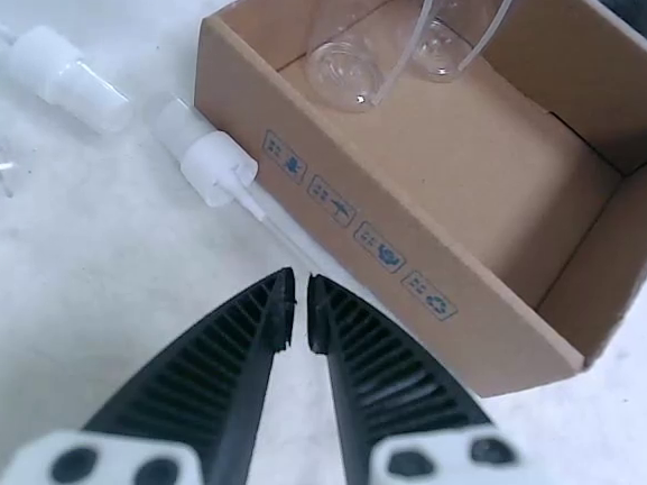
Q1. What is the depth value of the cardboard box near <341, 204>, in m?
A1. 0.170 m

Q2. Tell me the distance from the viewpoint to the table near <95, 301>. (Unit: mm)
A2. 169 mm

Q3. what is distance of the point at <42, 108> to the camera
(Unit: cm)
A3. 19.4 cm

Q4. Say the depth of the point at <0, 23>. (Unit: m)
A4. 0.207 m

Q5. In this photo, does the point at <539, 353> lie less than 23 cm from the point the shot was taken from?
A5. yes

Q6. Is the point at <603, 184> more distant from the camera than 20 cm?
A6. yes

